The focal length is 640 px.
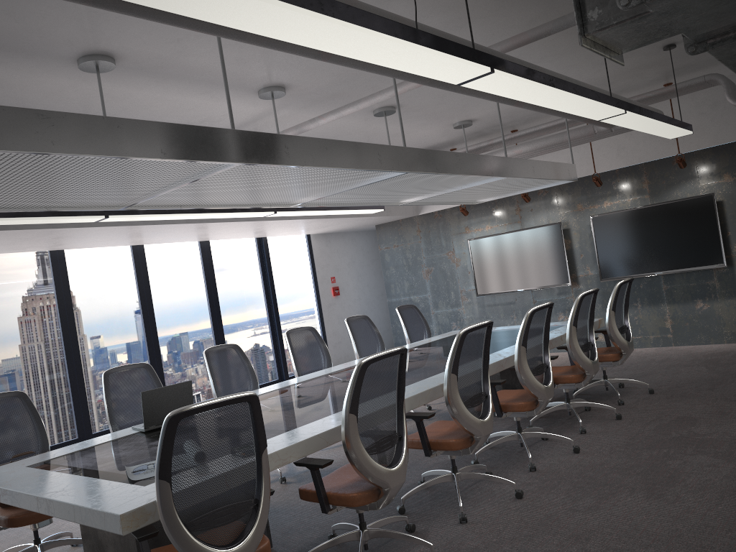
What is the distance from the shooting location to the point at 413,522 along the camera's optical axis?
3.96 m

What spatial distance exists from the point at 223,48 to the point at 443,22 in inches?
64.2

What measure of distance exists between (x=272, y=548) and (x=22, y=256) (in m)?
5.83

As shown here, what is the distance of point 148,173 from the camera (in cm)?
356

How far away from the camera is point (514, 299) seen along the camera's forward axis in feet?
33.3

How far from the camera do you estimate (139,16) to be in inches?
107

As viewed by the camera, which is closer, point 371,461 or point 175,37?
point 371,461

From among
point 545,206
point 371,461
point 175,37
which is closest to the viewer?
point 371,461

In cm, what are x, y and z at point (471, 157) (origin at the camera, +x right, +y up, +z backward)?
(90, 103, -554)

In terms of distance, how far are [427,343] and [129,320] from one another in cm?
443

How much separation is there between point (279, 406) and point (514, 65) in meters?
2.74

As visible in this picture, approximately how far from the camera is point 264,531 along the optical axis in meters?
2.97

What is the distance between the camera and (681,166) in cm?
786

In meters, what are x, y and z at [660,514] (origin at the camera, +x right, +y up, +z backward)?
(1.62, -1.32, -3.52)

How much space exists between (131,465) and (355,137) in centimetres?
550

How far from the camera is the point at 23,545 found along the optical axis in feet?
13.7

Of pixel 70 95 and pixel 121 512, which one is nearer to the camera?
pixel 121 512

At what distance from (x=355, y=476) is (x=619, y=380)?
3.80m

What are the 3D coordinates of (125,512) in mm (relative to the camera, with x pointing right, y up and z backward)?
(-987, -964, -2594)

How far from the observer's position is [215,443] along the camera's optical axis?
2649 mm

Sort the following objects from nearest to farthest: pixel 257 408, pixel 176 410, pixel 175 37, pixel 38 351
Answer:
pixel 176 410
pixel 257 408
pixel 175 37
pixel 38 351

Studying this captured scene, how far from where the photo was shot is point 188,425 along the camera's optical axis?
2.55m

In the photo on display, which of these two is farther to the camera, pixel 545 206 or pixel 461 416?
pixel 545 206
